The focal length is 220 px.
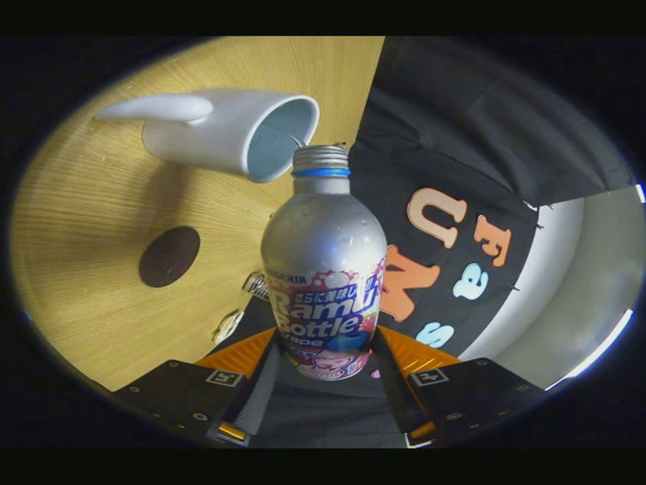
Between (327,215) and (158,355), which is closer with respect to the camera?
(327,215)

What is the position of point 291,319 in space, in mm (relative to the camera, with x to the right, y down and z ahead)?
(-15, 43, 102)

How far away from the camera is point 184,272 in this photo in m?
0.245

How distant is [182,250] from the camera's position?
22.1 cm

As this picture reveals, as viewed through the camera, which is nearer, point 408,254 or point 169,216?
point 169,216

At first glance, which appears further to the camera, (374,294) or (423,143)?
(423,143)

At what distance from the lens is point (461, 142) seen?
58.8cm

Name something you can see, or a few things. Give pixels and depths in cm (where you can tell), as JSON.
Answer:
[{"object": "wooden table", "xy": [81, 269]}, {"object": "silver bottle", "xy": [324, 263], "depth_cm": 8.4}, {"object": "dark round coaster", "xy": [169, 256], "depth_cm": 20.3}, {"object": "white cup", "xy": [222, 135]}]

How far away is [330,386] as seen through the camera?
722 millimetres

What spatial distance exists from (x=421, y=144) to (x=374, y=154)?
181mm

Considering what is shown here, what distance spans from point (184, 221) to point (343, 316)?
0.202m

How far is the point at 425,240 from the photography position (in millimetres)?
745

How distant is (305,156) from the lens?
88 millimetres

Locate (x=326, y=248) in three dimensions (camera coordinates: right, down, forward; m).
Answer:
(0.001, 0.002, 0.084)

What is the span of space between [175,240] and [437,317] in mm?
892

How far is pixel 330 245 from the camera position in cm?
8.4

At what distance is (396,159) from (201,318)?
80.3 centimetres

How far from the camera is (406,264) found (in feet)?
2.486
